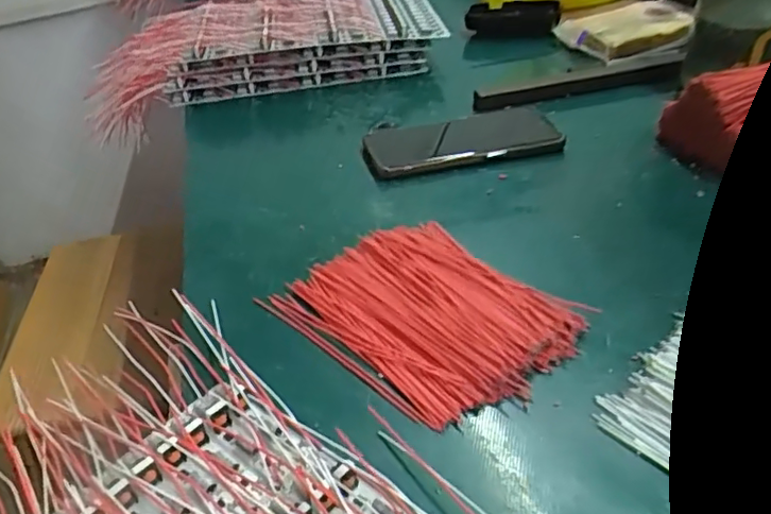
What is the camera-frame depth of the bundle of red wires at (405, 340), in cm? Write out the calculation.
Opposite edges: (256, 301), (592, 310)
Real size across the view ≈ 20.3 cm
Apparent size = √((592 − 256)² + (310 − 301)²) = 336 px
Focal length ≈ 630 px
Depth = focal length × real size ÷ apparent size = 630 × 20.3 ÷ 336 = 38.1 cm
